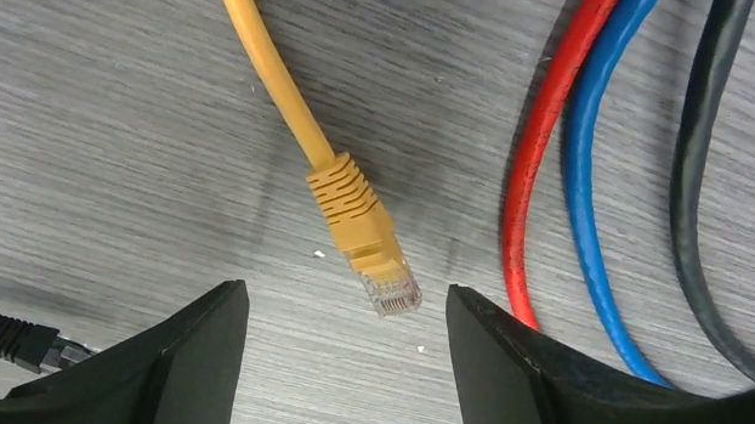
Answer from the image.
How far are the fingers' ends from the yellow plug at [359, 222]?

0.03 m

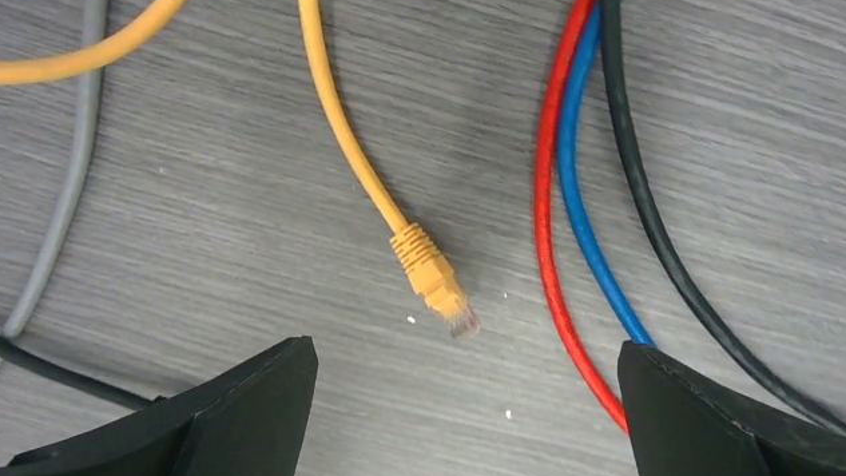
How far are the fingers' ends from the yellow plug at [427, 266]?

0.05 m

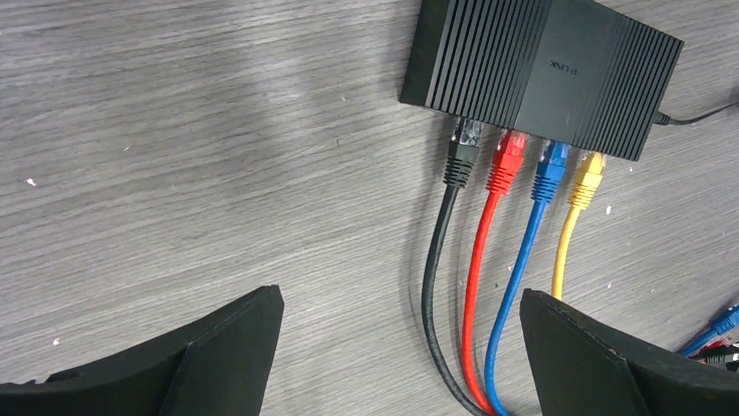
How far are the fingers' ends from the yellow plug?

0.16 m

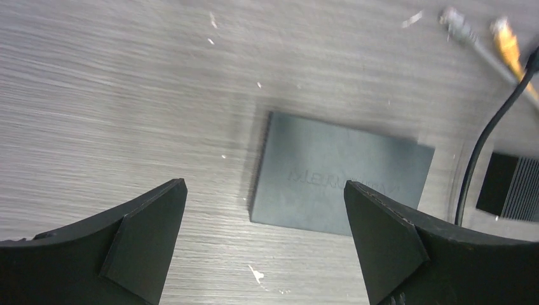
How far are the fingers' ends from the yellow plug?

0.29 m

